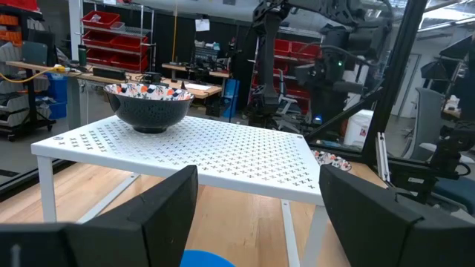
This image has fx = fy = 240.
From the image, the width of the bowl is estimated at 9.8 centimetres.
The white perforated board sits 29.1 centimetres from the camera.
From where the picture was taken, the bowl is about 29.1 centimetres away.
